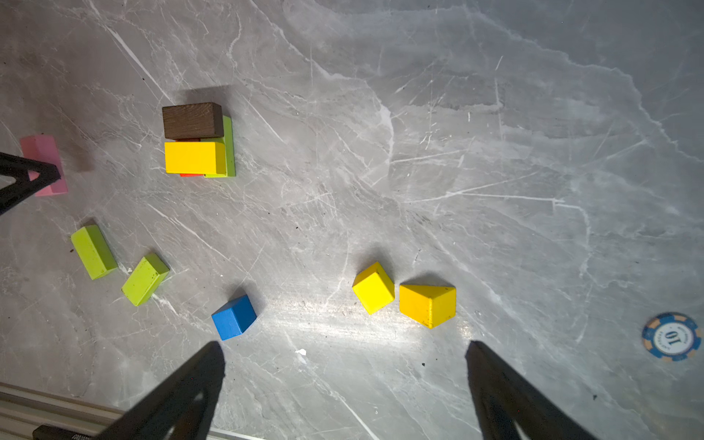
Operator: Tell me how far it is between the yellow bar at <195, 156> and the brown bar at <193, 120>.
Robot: 1.3 inches
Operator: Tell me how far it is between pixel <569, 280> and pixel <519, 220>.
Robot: 2.7 inches
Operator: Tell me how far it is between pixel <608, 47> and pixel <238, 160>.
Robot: 13.8 inches
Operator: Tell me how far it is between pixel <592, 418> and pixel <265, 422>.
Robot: 13.8 inches
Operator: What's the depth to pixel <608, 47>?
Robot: 7.9 inches
